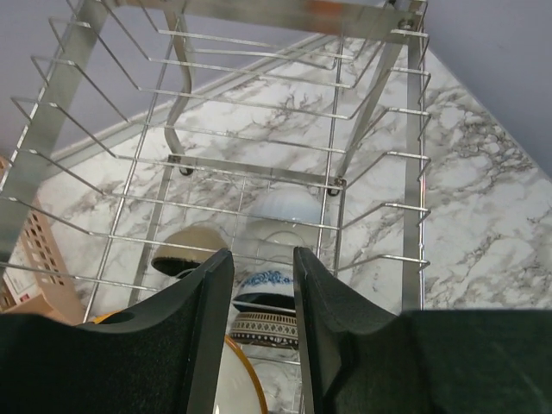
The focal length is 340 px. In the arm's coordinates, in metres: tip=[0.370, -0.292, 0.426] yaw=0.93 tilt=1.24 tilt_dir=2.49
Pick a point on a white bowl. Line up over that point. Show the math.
White bowl: at (240, 396)
Where the gripper would land: (263, 308)
Offset right in the image ≈ -0.009 m
Offset up in the image ≈ -0.059 m
Image right, in the arm's axes = (cos(yaw), sin(yaw)) = (cos(0.93), sin(0.93)) = (0.598, 0.802)
Image up, in the arm's axes = (-sin(yaw), cos(yaw)) = (-0.802, 0.598)
Move = offset right * image right + offset up * image up = -0.009 * (0.598, 0.802) + (-0.059) * (-0.802, 0.598) = (0.042, -0.042) m
New position = tip + move = (0.370, -0.292) + (0.042, -0.042) = (0.412, -0.334) m
Length of the move = sqrt(0.042^2 + (-0.042)^2) = 0.059 m
Lined up before the move (within 0.02 m)? 0.059 >= 0.02, so no
